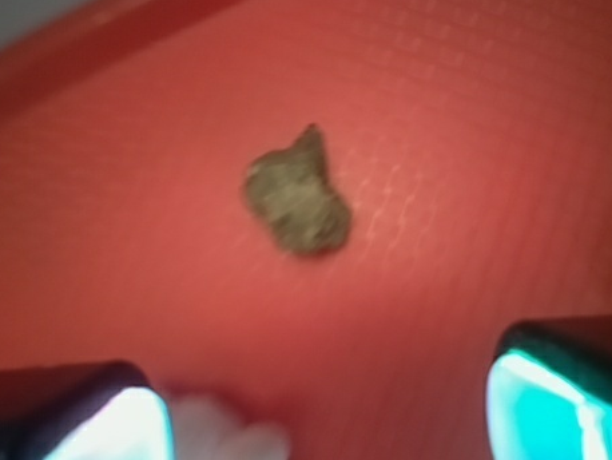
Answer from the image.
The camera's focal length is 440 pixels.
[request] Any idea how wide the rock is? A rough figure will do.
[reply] 25 millimetres
